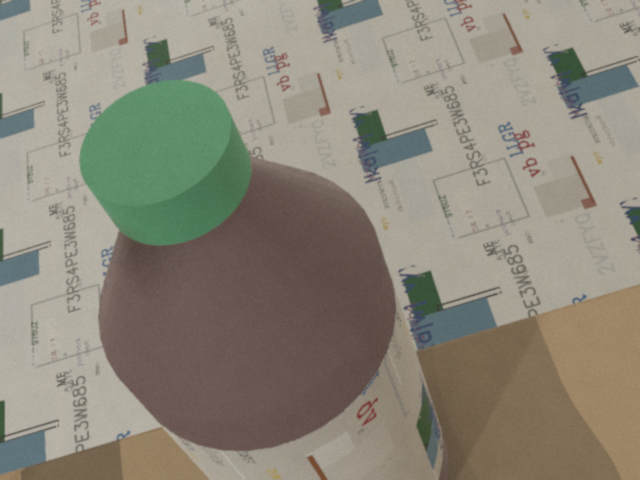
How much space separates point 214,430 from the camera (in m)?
0.210

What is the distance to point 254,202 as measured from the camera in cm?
19.4

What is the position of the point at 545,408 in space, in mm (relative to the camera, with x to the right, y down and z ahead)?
(73, 54, 315)

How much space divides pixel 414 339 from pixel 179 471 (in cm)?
92.5

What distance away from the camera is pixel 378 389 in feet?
0.742

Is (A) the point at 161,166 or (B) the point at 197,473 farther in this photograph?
(B) the point at 197,473

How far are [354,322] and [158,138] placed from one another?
58 mm

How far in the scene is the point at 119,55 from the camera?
167.6 centimetres

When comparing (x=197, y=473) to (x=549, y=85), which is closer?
(x=197, y=473)

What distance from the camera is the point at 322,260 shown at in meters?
0.203

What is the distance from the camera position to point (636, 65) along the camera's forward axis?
1.403 metres

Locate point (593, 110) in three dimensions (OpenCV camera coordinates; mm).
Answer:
(386, -183, 1376)

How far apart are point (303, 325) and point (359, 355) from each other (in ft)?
0.057

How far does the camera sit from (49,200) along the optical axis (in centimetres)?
152.4

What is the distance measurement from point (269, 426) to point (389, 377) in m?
0.035

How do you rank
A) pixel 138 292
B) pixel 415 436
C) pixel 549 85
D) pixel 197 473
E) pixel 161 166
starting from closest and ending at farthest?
1. pixel 161 166
2. pixel 138 292
3. pixel 415 436
4. pixel 197 473
5. pixel 549 85

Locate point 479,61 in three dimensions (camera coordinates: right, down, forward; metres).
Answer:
(0.242, -0.270, 1.477)

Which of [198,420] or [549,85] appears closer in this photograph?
[198,420]

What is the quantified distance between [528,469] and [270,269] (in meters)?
0.148

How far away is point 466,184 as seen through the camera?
135.6cm

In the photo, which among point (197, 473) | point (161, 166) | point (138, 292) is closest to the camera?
point (161, 166)

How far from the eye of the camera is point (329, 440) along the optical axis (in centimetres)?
22.3

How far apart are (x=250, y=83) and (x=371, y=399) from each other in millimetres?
1376
